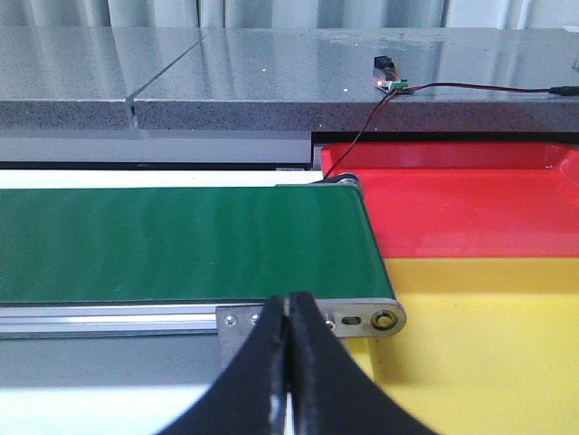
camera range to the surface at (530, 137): 58 cm
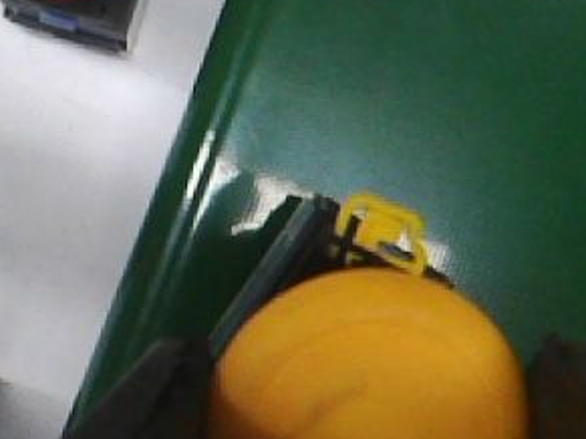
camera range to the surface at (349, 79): 20 cm
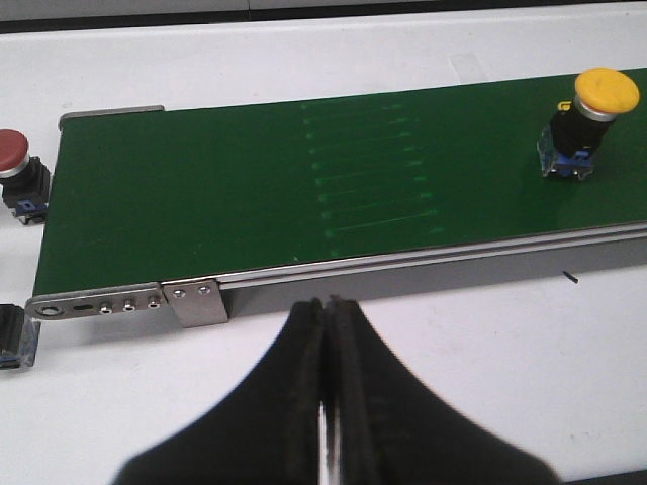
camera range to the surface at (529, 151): 38 cm
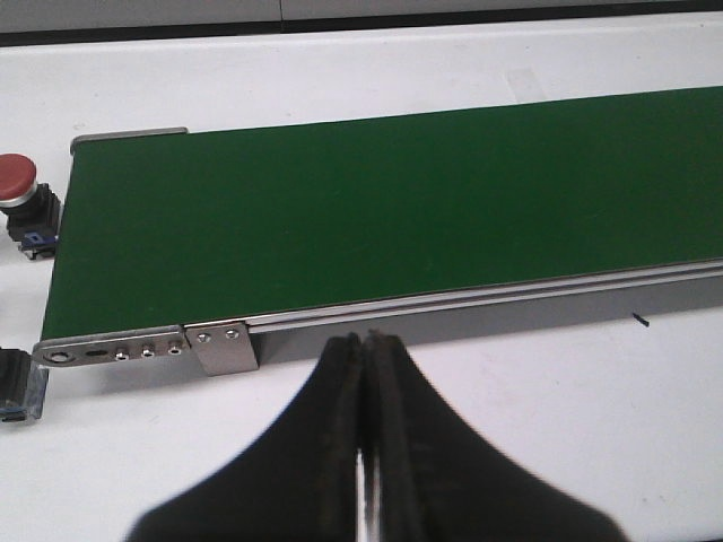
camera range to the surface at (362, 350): 12 cm
